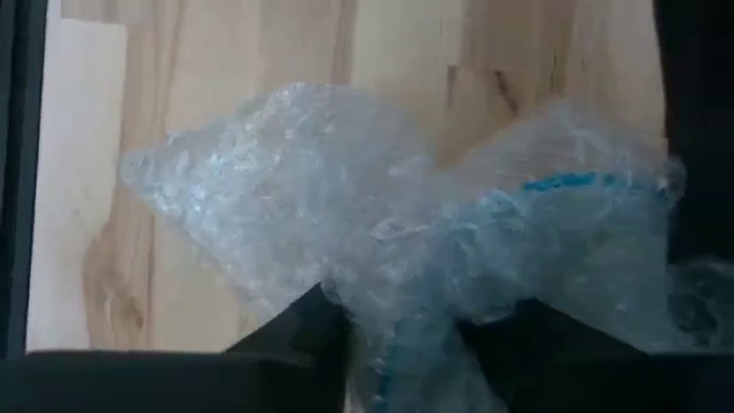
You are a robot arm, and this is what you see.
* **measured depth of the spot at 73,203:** 16.8 centimetres
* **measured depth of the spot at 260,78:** 16.9 centimetres
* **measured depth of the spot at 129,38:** 16.8 centimetres
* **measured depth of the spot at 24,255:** 16.8 centimetres
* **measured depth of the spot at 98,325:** 16.8 centimetres
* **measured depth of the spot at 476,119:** 17.0 centimetres
